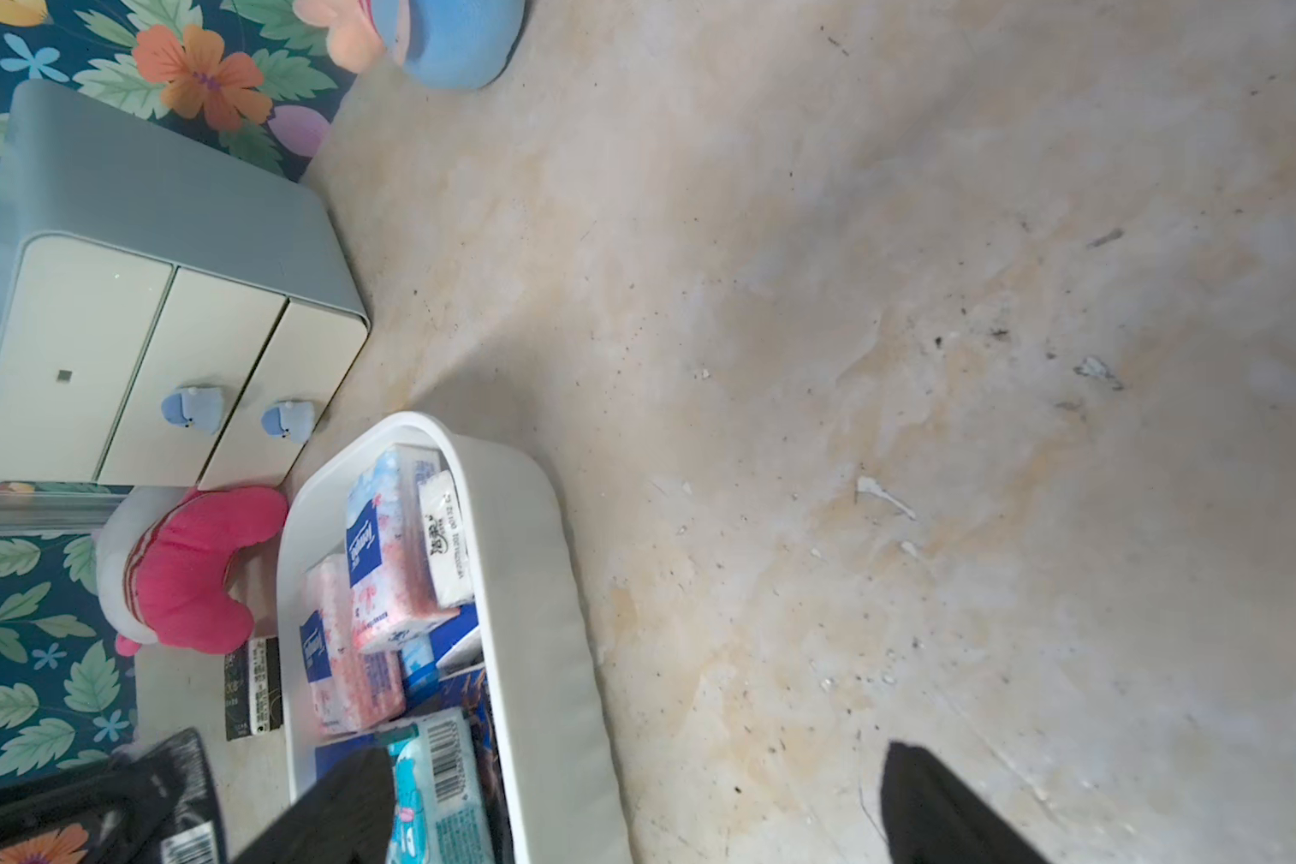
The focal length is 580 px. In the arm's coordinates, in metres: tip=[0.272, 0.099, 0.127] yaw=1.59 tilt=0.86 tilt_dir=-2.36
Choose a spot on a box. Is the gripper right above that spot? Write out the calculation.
Box: pixel (554, 662)
Where the gripper would land: (850, 656)
Offset right in the picture ≈ -0.109 m
Offset up in the picture ≈ -0.013 m
Picture right, in the arm's axes = (cos(yaw), sin(yaw)) = (cos(1.59), sin(1.59)) = (-0.019, 1.000)
Picture up, in the arm's axes = (-sin(yaw), cos(yaw)) = (-1.000, -0.019)
Move = offset right × picture right + offset up × picture up = -0.109 × (-0.019, 1.000) + (-0.013) × (-1.000, -0.019) = (0.015, -0.109) m
Target = tip + move = (0.272, 0.099) + (0.015, -0.109) = (0.287, -0.010) m
Length of the move = √(0.015² + (-0.109)²) = 0.110 m
Lined up (within 0.02 m)? 0.110 ≥ 0.02, so no
